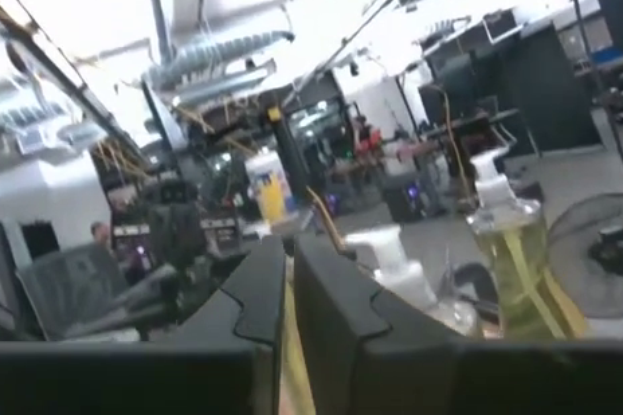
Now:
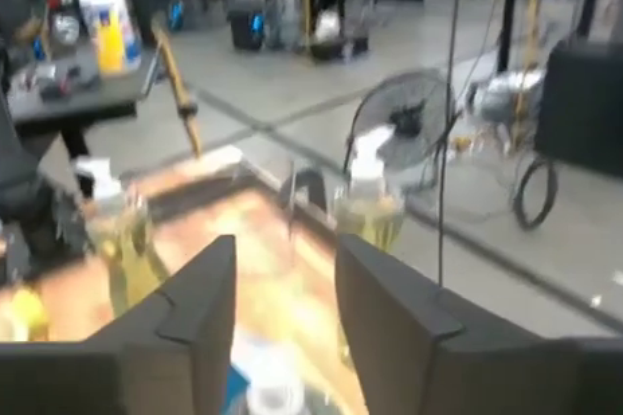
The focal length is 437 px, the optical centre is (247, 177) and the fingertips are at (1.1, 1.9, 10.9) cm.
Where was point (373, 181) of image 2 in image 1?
[503, 190]
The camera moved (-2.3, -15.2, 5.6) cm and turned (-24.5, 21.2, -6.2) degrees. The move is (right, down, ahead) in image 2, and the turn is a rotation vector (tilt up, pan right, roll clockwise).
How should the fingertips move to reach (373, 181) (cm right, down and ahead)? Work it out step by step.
Match in image 1: (503, 190)
Lens distortion: small
With the camera's turn undone = (503, 190) rotated by (24.5, -21.2, 6.2) degrees = (333, 22)
Disparity in y = 22 - 181 = -159 px
Pixels from centre = 22 - 177 = -155 px
Depth = (focal length × move down - pixels from centre × move ahead) / disparity = (437 × (-15.2) - (-155) × 5.6) / (-159) = (-6642.4 - (-868)) / (-159) = -5774.4 / (-159) = 36.3 cm
Right of the camera = (x - centre x) × depth / focal length = (373 - 247) × 36.3 / 437 = 10.5 cm
Down from the camera = (y - centre y) × depth / focal length = (181 - 177) × 36.3 / 437 = 0.3 cm
Offset = (right, down, depth) - fingertips = (10.5, 0.3, 36.3) - (1.1, 1.9, 10.9) = (9.4, -1.6, 25.4) cm
Would closing now pinch that exact spot? no
